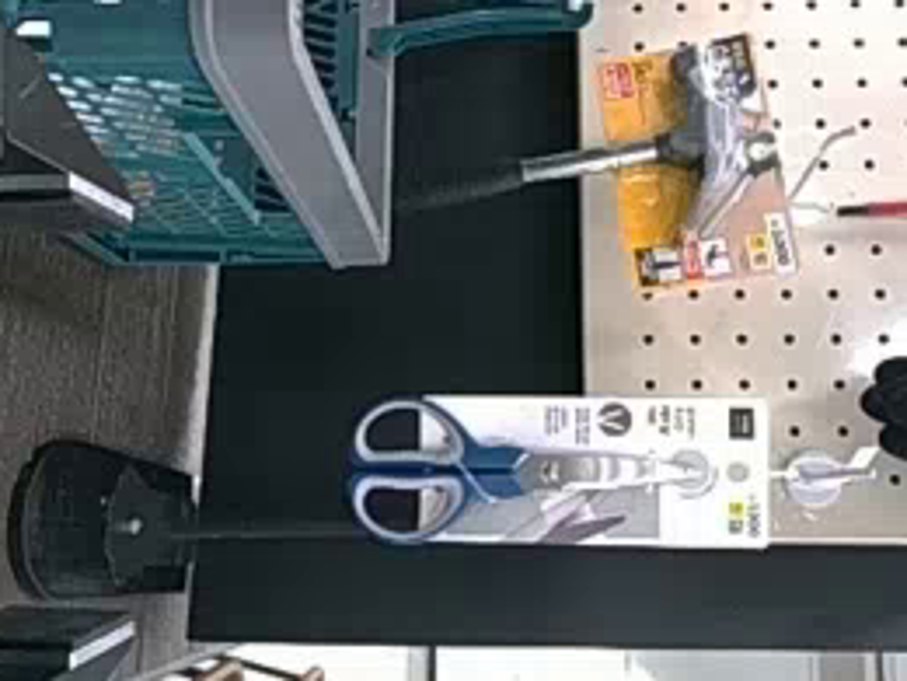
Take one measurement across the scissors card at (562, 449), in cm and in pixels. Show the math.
Real span ≈ 7.9 cm
Endpoints: (561, 542), (563, 398)
Span in pixels = √((563 − 561)² + (542 − 398)²) = 144 px
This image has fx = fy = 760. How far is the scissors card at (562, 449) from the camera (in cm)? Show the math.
Distance = focal length × real span / span in pixels = 760 × 7.9 / 144 = 41.7 cm
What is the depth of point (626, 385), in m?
0.490
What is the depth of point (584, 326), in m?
0.508
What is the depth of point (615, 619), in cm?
52.0
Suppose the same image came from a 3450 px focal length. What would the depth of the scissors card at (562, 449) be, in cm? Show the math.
Distance = focal length × real span / span in pixels = 3450 × 7.9 / 144 = 189.3 cm
